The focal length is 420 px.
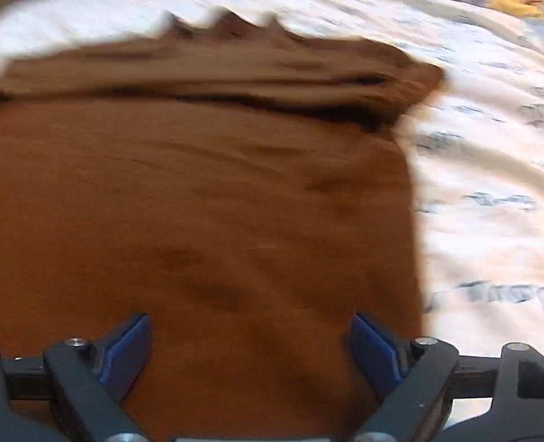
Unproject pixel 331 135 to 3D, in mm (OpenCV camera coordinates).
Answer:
(39, -56, 274)

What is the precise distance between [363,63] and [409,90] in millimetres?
83

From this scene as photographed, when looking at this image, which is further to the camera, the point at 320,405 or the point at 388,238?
the point at 388,238

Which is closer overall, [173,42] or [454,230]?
[454,230]

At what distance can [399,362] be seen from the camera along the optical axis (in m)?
0.095

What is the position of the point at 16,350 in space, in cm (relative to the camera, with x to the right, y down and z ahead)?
(-10.6, 5.4, 14.8)

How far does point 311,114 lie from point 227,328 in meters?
0.188

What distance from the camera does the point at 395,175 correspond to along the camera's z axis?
0.772 ft

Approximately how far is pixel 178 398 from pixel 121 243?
0.301 feet

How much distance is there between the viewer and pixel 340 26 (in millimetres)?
498

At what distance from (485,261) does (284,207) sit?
0.105m

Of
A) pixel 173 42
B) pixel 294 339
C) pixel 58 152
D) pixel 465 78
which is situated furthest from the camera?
pixel 173 42

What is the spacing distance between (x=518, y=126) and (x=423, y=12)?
0.391 metres

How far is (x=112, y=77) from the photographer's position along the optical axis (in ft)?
1.203

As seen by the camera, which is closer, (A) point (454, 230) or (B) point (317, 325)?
(B) point (317, 325)

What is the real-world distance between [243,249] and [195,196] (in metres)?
0.050

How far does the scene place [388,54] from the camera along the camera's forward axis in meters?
0.382

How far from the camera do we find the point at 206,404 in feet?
0.447

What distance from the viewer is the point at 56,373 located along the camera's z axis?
0.075 metres

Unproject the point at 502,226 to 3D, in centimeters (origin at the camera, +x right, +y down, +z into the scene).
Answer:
(12.0, 0.3, 19.8)

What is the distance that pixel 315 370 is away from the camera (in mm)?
145

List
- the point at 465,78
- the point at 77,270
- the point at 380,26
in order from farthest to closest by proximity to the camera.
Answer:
1. the point at 380,26
2. the point at 465,78
3. the point at 77,270

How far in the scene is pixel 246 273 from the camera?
0.603 ft
